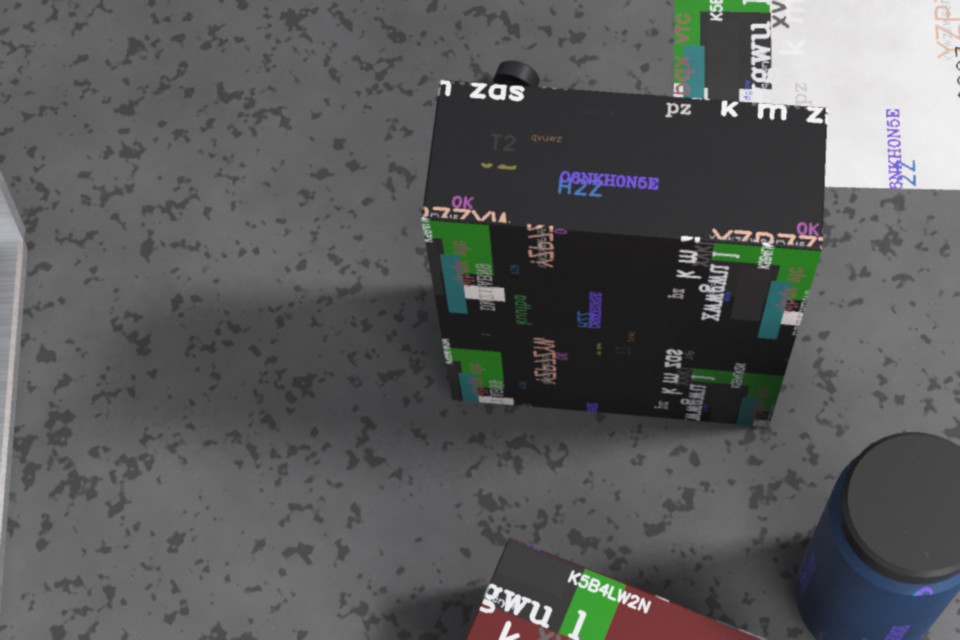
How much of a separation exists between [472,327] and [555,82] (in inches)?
8.12

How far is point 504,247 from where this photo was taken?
0.72 meters

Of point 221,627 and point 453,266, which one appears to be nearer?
point 453,266

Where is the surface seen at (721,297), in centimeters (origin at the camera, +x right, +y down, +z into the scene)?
(9.8, -0.9, 74.7)

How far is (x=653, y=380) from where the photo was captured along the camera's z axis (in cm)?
84.2

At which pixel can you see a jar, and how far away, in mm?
(885, 543), 707 mm

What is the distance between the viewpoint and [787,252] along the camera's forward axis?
0.70 metres

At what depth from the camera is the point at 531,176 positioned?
0.71 metres

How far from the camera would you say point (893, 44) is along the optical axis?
3.154 ft

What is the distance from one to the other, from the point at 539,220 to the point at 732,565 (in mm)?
236

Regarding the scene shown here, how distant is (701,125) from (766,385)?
0.16 meters

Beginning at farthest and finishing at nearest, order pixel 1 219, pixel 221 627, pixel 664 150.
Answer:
pixel 1 219
pixel 221 627
pixel 664 150

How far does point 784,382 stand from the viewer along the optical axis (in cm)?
89.2

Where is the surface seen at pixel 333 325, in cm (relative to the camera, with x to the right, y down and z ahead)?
(-7.3, 0.3, 91.4)

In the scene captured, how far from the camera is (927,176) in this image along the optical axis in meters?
0.93

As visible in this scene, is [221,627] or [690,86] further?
[690,86]

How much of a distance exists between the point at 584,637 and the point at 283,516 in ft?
0.58

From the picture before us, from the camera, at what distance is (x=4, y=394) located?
895 mm
